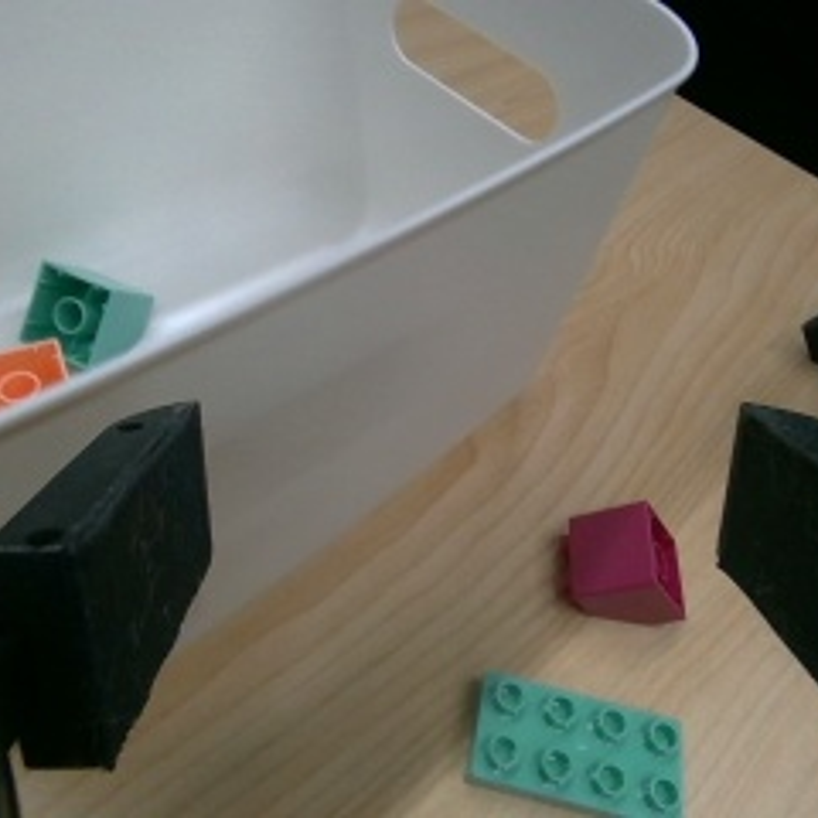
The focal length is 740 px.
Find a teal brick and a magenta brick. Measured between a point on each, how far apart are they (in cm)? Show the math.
Teal brick: at (574, 751), depth ≈ 21.9 cm
Magenta brick: at (625, 584), depth ≈ 23.8 cm
Gap in the image plane ≈ 5.0 cm
Depth gap = 23.8 - 21.9 = 1.9 cm
Total distance = √(gap in the image plane² + depth gap²) = √(5.0² + 1.9²) = 5.3 cm
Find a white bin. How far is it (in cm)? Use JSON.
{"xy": [209, 148], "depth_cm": 31.8}
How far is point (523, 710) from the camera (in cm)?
22.4
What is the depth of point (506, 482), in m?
0.29
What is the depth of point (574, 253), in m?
0.22
